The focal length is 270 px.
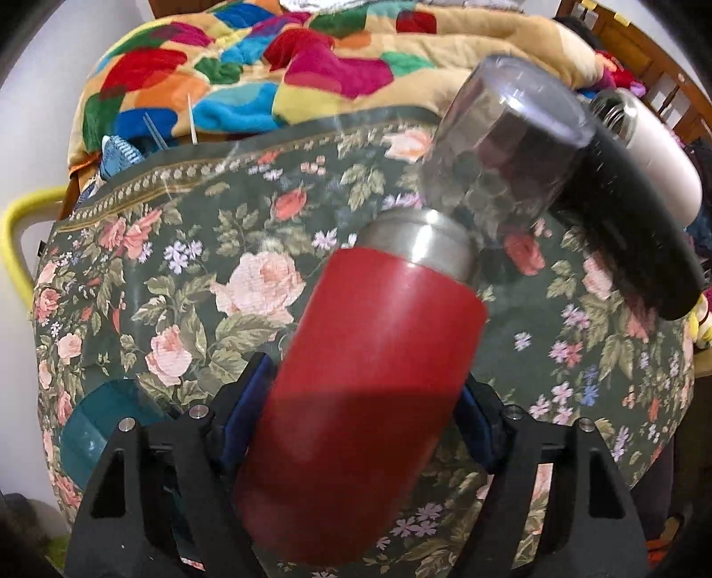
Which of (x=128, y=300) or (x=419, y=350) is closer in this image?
(x=419, y=350)

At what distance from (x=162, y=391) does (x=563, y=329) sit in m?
0.233

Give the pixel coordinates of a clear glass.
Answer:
(498, 151)

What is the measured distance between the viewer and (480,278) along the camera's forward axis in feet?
0.432

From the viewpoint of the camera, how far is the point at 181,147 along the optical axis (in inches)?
9.96

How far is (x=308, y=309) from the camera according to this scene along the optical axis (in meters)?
0.085

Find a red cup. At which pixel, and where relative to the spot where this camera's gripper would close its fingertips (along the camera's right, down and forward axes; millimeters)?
[356, 391], offset (0, -7, -63)

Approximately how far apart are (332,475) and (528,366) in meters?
0.113

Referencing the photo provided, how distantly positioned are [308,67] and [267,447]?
0.395 m

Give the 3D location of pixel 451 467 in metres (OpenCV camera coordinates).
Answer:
(0.046, 0.089, 0.108)

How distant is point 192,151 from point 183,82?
17.7cm

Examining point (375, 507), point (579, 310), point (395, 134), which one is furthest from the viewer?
point (395, 134)

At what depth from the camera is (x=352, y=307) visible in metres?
0.073

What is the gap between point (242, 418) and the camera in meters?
0.075

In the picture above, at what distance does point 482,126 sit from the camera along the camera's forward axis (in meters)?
0.081

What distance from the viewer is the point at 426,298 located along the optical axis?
2.79 inches

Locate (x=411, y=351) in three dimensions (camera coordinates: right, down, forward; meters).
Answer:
(0.014, 0.017, 0.069)

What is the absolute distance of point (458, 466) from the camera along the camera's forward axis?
0.353 ft
